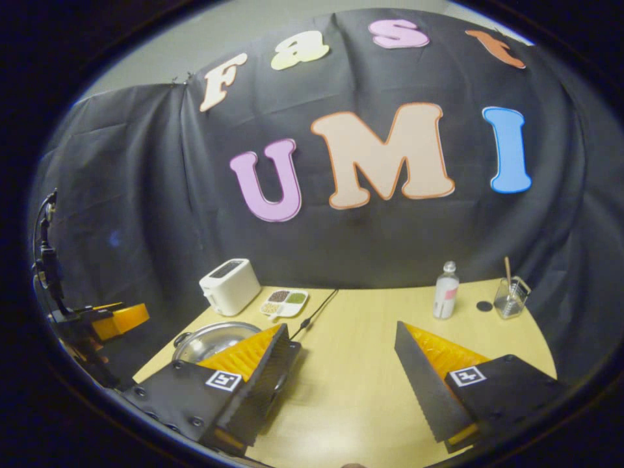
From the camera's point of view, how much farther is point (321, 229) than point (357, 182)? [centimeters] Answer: About 10.6 centimeters
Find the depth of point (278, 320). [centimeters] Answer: About 58.1 centimeters
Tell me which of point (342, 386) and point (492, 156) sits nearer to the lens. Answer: Point (342, 386)
